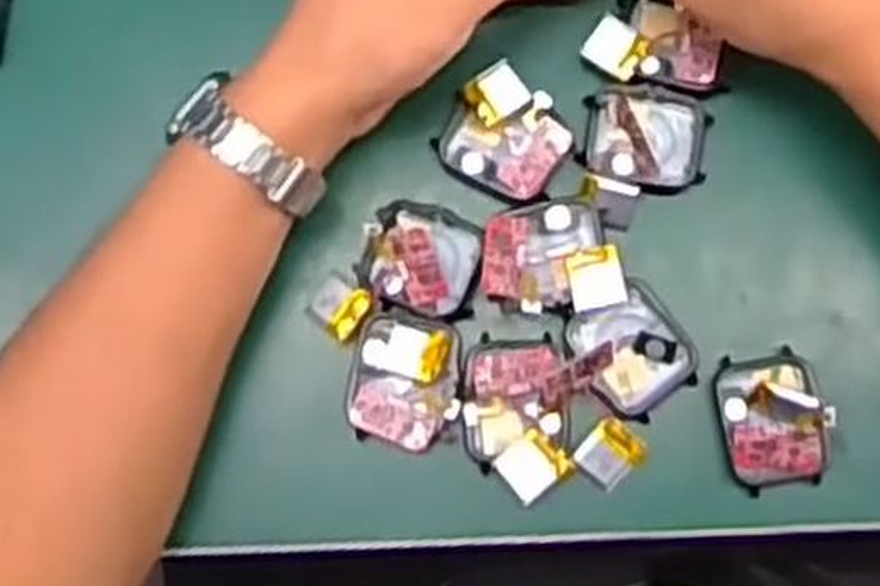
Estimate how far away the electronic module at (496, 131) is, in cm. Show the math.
Edge pixels: (457, 97), (558, 170)
Actual size ≈ 4.7 cm
Size in the image = √((558 - 457)² + (170 - 97)²) = 125 px
Focal length ≈ 1290 px
Depth = focal length · actual size / size in the image = 1290 · 4.7 / 125 = 48.5 cm
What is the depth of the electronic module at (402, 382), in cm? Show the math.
Edge pixels: (402, 314), (402, 451)
Actual size ≈ 5.0 cm
Size in the image = 451 - 314 = 137 px
Depth = focal length · actual size / size in the image = 1290 · 5.0 / 137 = 47.1 cm
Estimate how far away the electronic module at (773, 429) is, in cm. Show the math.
Edge pixels: (785, 346), (810, 483)
Actual size ≈ 5.0 cm
Size in the image = √((810 - 785)² + (483 - 346)²) = 139 px
Depth = focal length · actual size / size in the image = 1290 · 5.0 / 139 = 46.4 cm
